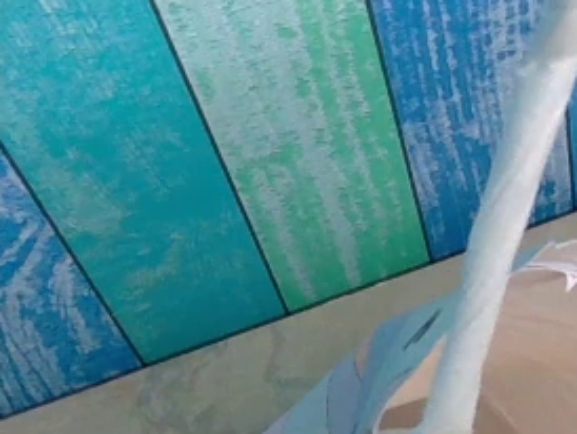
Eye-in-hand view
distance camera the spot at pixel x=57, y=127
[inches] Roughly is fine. Around 16 inches.
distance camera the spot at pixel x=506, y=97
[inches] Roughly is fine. Around 17 inches.
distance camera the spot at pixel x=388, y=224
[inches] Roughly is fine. Around 19 inches.
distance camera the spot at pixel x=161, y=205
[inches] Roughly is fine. Around 18 inches.
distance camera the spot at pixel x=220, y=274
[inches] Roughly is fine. Around 19 inches.
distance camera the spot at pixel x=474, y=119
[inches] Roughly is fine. Around 18 inches.
